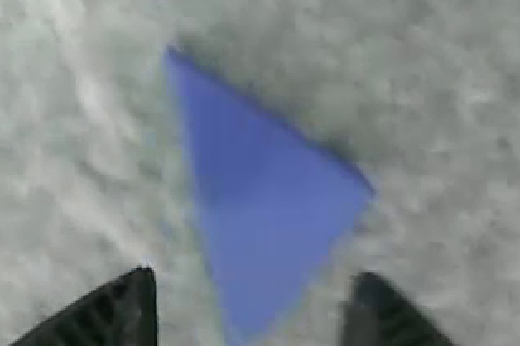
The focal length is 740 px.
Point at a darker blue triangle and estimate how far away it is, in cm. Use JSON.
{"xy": [260, 184], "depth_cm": 14.5}
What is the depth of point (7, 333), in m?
0.161
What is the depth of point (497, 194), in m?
0.152
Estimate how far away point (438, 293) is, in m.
0.160
